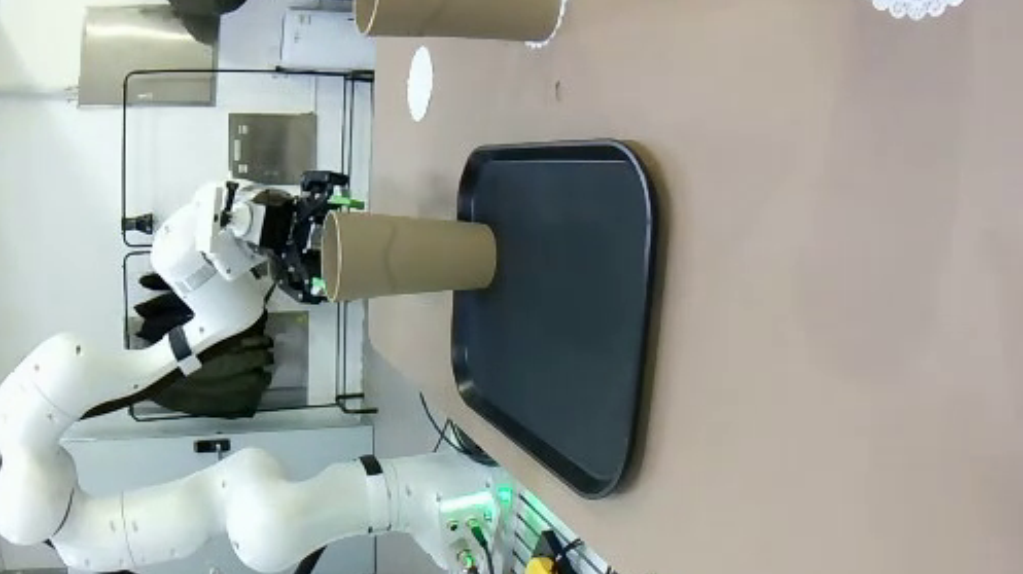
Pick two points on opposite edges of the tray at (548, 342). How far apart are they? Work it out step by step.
Actual size ≈ 26.3 cm
Edges: (546, 466), (562, 143)
Size in pixels = √((562 − 546)² + (466 − 143)²) = 323 px
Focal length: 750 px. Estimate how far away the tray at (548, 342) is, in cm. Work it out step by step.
Distance = focal length × actual size ÷ size in pixels = 750 × 26.3 ÷ 323 = 61.1 cm
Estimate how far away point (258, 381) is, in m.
4.169
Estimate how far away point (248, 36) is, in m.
3.904
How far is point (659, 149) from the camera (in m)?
0.455
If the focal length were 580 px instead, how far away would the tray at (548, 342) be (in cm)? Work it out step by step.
Distance = focal length × actual size ÷ size in pixels = 580 × 26.3 ÷ 323 = 47.2 cm
